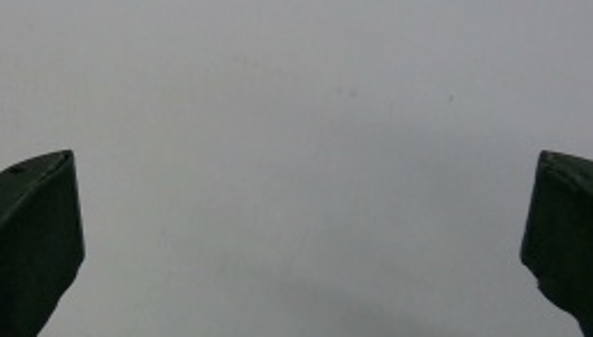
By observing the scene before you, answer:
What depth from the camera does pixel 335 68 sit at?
0.661 feet

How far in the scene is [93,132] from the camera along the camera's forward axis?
0.599 feet

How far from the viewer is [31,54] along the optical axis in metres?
0.211

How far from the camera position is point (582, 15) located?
0.219 metres

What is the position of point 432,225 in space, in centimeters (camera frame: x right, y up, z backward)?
(4.1, -1.7, -15.9)

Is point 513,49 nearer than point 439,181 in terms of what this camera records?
No

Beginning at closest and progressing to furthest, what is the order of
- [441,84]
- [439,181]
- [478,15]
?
[439,181]
[441,84]
[478,15]

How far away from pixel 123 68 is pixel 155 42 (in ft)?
0.065

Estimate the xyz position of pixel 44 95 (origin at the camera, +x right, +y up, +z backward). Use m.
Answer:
(-0.103, 0.030, -0.195)

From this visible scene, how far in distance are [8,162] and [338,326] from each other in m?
0.129

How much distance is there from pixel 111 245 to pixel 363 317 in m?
0.079

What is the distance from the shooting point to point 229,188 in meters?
0.167

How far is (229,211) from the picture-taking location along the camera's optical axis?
0.532 feet

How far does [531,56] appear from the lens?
0.203 metres

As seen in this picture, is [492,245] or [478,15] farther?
[478,15]

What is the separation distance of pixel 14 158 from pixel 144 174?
51 mm

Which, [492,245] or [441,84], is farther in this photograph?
[441,84]

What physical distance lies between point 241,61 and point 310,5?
47 mm

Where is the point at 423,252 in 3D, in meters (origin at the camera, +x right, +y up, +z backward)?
(0.037, -0.025, -0.153)

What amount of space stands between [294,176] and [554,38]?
12.6cm

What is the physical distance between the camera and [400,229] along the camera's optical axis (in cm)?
15.8

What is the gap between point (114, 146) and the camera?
7.04 inches

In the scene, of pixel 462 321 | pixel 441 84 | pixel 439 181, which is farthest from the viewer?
pixel 441 84
